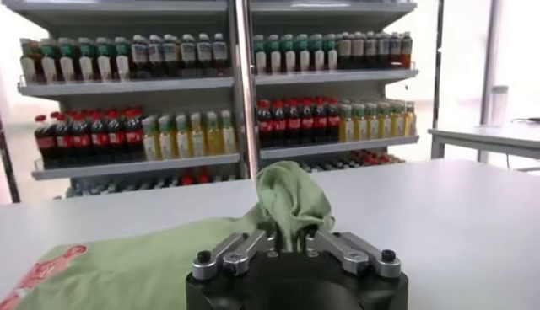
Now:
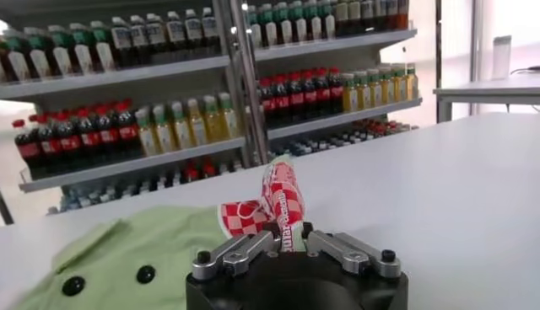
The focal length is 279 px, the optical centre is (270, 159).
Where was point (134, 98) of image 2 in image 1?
[144, 106]
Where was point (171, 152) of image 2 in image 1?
[170, 159]
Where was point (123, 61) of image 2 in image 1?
[138, 74]
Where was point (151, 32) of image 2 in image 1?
[166, 50]
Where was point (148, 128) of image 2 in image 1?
[152, 135]
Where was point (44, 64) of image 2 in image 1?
[70, 70]
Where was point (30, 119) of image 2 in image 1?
[52, 115]
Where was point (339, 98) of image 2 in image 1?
[335, 128]
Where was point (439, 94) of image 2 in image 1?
[433, 134]
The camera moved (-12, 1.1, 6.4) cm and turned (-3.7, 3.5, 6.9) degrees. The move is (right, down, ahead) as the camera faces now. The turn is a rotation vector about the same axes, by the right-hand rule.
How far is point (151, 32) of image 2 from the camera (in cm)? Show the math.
In image 1: (166, 50)
Lens distortion: small
Without the rotation = (166, 50) rotated by (3.7, -3.5, -6.9) degrees = (129, 41)
Disparity in x = 129 - 151 = -22 px
Pixels from centre = 129 - 270 = -141 px
Depth = (focal length * move right - pixels from centre * move ahead) / disparity = (279 * (-12) - (-141) * 6.4) / (-22) = (-3348 - (-902.4)) / (-22) = -2445.6 / (-22) = 111.2 cm
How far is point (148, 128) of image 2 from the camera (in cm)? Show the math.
In image 1: (152, 135)
Lens distortion: small
Without the rotation = (152, 135) rotated by (3.7, -3.5, -6.9) degrees = (127, 132)
Disparity in x = 127 - 148 = -21 px
Pixels from centre = 127 - 270 = -143 px
Depth = (focal length * move right - pixels from centre * move ahead) / disparity = (279 * (-12) - (-143) * 6.4) / (-21) = (-3348 - (-915.2)) / (-21) = -2432.8 / (-21) = 115.8 cm
